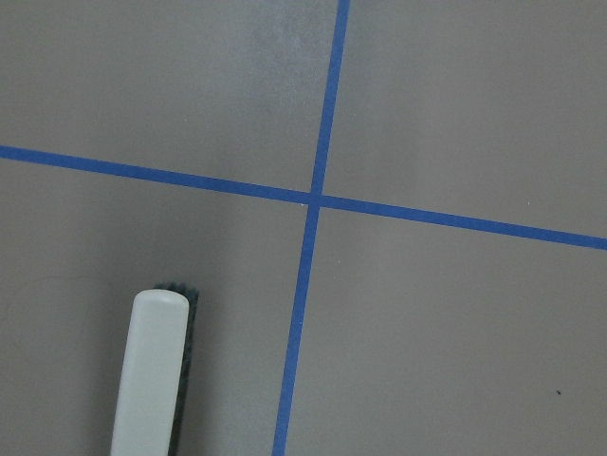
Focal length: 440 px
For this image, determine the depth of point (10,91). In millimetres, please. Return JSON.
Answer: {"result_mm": 354}
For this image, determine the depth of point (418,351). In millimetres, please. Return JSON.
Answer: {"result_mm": 369}
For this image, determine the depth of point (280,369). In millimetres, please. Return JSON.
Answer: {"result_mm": 358}
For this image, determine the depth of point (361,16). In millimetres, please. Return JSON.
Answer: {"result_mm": 383}
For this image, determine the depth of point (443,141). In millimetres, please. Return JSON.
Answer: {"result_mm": 381}
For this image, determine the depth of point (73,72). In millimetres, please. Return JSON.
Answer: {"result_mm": 359}
